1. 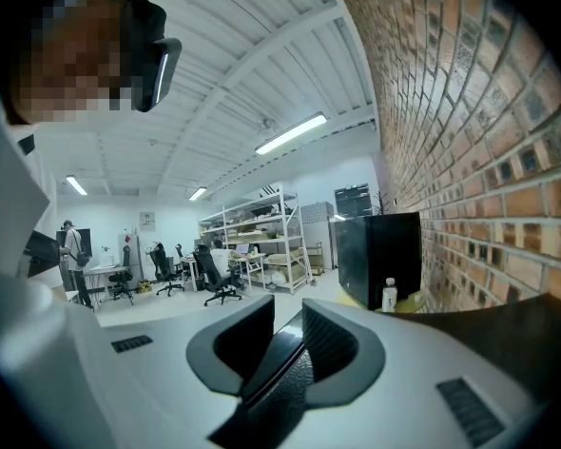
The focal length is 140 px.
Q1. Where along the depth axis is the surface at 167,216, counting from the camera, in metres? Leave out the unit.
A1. 3.68

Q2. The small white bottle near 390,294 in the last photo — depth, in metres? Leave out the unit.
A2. 0.53

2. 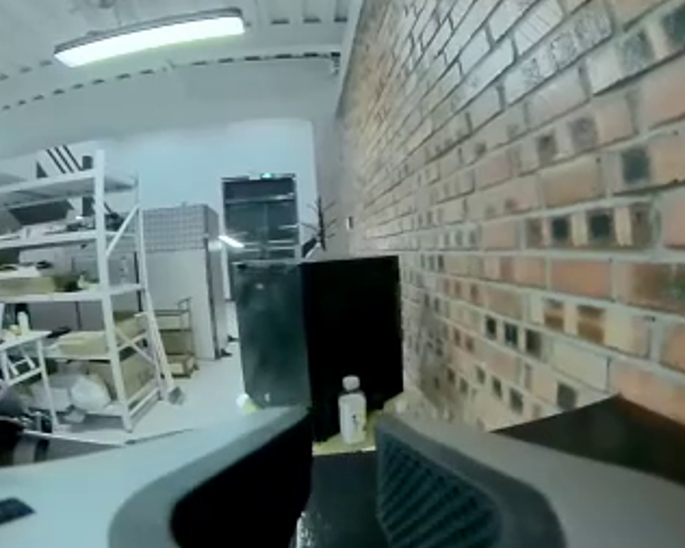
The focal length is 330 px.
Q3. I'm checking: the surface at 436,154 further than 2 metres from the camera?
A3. no

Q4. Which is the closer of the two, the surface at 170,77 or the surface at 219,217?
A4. surface at 170,77

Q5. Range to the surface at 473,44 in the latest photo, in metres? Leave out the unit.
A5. 0.54

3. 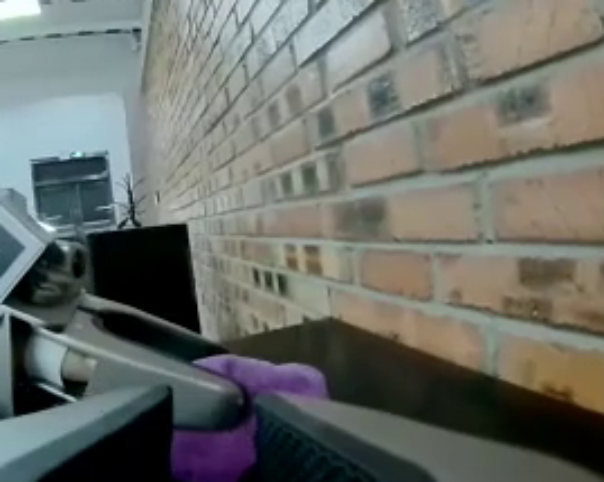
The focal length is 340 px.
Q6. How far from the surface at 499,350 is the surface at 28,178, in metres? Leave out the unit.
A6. 4.05

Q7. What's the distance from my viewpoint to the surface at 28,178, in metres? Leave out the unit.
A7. 2.81

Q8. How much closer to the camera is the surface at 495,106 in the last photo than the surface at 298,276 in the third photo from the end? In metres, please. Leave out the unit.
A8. 2.48

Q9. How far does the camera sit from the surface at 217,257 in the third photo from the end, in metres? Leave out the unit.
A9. 2.41

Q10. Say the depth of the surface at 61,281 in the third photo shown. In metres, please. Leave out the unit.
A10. 0.15

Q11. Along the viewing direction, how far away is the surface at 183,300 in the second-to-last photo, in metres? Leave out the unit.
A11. 3.32

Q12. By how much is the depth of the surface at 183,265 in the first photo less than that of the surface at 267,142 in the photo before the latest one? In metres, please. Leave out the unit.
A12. 0.63

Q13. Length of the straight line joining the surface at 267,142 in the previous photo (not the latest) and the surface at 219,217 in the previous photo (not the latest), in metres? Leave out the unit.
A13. 1.07

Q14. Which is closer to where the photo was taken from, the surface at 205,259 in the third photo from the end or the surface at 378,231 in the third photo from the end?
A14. surface at 378,231 in the third photo from the end

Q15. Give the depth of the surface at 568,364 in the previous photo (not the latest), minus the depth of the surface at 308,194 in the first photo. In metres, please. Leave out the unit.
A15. -3.55

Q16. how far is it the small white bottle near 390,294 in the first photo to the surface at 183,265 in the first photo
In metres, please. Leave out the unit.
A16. 3.81

